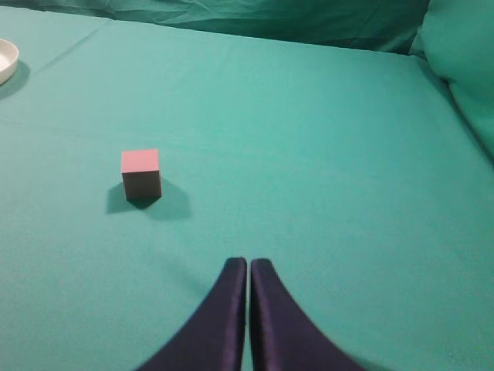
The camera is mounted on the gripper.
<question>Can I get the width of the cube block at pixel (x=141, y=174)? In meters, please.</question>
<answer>0.029</answer>
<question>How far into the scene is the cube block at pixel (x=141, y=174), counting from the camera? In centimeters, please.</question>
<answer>30.3</answer>
